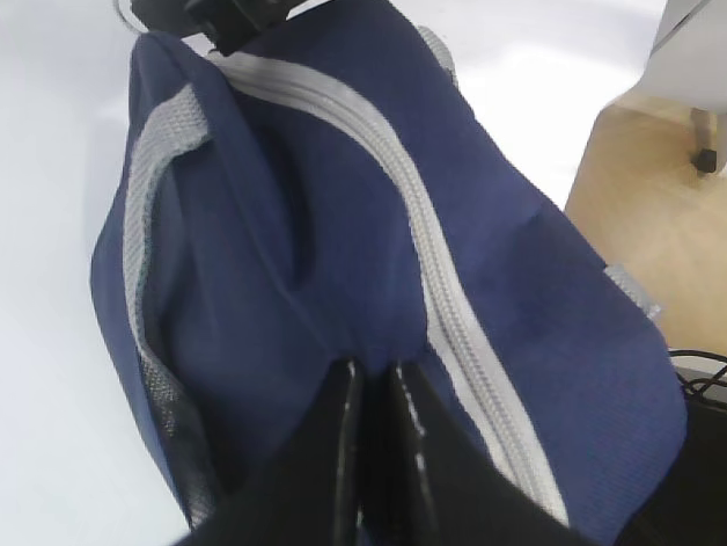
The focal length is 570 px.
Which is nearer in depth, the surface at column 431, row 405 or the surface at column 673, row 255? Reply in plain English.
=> It's the surface at column 431, row 405.
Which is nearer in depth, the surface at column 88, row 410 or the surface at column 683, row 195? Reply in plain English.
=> It's the surface at column 88, row 410.
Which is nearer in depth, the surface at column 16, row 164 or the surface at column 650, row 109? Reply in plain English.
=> It's the surface at column 16, row 164.
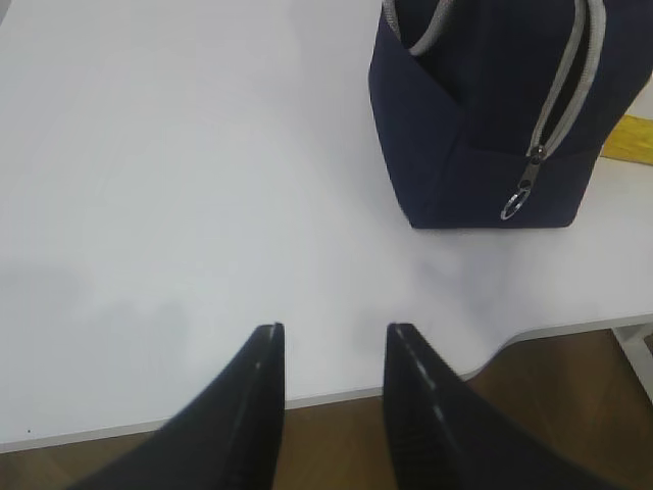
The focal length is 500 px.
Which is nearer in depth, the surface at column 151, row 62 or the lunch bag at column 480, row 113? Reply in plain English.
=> It's the lunch bag at column 480, row 113.
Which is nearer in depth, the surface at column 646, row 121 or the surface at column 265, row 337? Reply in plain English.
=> It's the surface at column 265, row 337.
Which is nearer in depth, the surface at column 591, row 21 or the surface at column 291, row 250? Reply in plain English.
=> It's the surface at column 591, row 21.
